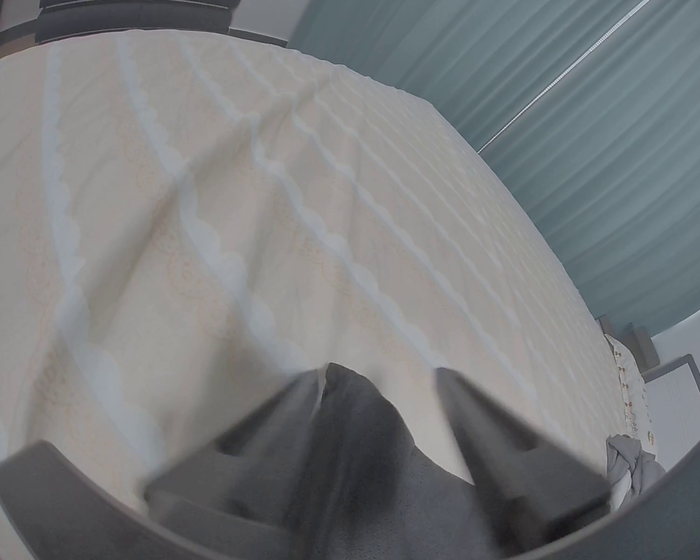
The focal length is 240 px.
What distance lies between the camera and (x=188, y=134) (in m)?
0.142

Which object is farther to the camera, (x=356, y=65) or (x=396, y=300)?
(x=356, y=65)

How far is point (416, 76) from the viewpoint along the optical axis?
1.028 meters

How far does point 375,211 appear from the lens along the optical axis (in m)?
0.214

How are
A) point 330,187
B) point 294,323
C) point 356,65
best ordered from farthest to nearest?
1. point 356,65
2. point 330,187
3. point 294,323

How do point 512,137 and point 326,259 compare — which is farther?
point 512,137

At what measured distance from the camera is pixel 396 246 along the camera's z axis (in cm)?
20.6

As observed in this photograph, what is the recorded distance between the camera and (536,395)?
0.731ft

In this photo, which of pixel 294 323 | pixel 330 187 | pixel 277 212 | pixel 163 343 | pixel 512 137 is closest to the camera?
pixel 163 343

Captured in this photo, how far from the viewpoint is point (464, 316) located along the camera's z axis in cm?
21.3

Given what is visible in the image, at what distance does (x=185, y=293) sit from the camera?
10.4 cm

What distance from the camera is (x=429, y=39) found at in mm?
876

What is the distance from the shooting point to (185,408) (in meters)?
0.084

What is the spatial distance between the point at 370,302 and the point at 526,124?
1.339m

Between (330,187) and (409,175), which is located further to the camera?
(409,175)

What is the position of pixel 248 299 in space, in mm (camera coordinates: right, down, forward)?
(-52, 10, 120)

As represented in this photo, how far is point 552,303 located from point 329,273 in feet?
1.755

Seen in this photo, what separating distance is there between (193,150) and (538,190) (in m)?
1.415

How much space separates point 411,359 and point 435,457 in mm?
66

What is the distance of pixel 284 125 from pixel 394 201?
13.6 centimetres

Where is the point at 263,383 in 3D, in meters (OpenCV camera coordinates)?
(-0.040, 0.048, 0.106)

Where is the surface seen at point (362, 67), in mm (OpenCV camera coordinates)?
(48, -1312, 1167)

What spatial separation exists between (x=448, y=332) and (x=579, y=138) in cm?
134.8
